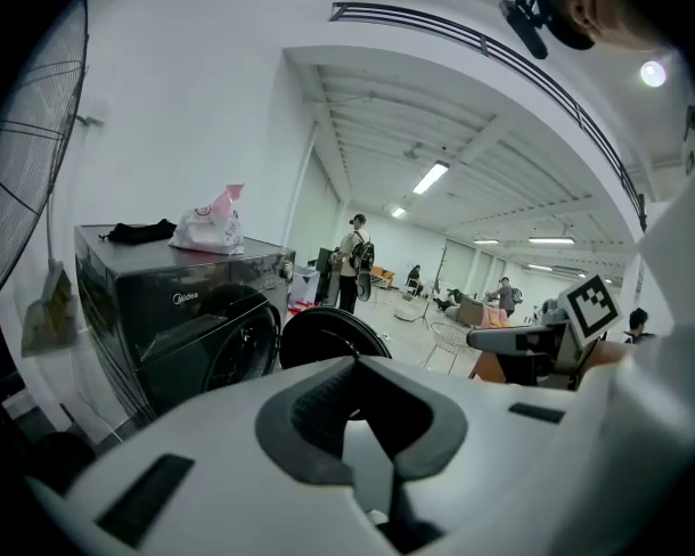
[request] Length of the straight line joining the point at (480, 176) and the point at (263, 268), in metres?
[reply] around 3.232 metres
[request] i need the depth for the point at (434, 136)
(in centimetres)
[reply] around 165.1 centimetres
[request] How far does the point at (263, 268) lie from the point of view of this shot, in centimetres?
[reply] around 42.8 centimetres
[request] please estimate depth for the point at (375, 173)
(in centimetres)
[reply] around 334.0 centimetres
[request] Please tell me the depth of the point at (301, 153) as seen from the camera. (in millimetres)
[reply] around 1781 millimetres
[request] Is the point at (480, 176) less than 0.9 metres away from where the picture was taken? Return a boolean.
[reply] false
